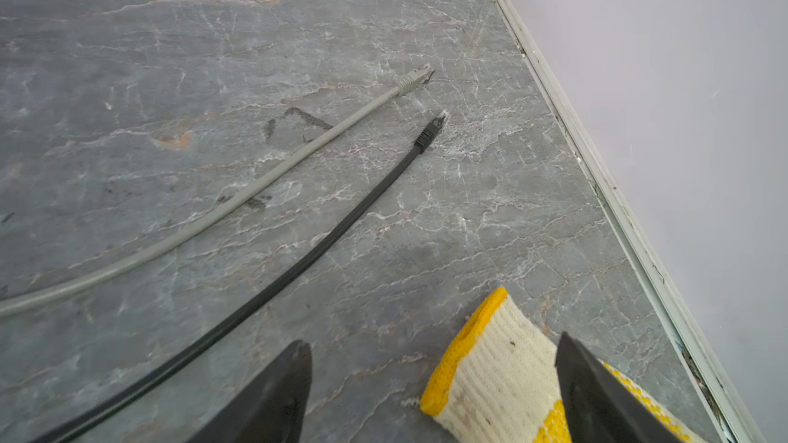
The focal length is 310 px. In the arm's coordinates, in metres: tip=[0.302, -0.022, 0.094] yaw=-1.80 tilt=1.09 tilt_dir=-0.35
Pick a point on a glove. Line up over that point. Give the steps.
Glove: pixel (499, 375)
Going straight down, the gripper lands at: (395, 382)
Error right in the image ~ 0.054 m
Error up in the image ~ 0.003 m
Image right, in the arm's axes = (cos(yaw), sin(yaw)) = (cos(-1.80), sin(-1.80)) = (-0.227, -0.974)
Image up, in the arm's axes = (-sin(yaw), cos(yaw)) = (0.974, -0.227)
Move = error right * image right + error up * image up = 0.054 * (-0.227, -0.974) + 0.003 * (0.974, -0.227) = (-0.009, -0.053) m
Target = tip + move = (0.302, -0.022) + (-0.009, -0.053) = (0.293, -0.075) m
Length of the move = sqrt((-0.009)**2 + (-0.053)**2) = 0.054 m
Lined up before the move (within 0.02 m)? 0.054 >= 0.02, so no
